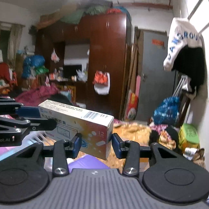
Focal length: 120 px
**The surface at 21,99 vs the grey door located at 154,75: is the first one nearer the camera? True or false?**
true

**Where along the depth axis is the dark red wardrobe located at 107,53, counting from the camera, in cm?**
219.1 cm

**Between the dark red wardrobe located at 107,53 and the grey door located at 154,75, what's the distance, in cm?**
102.7 cm

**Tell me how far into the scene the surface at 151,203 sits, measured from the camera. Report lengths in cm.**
3.5 cm

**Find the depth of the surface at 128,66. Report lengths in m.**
2.303 m

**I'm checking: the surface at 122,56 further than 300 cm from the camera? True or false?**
false

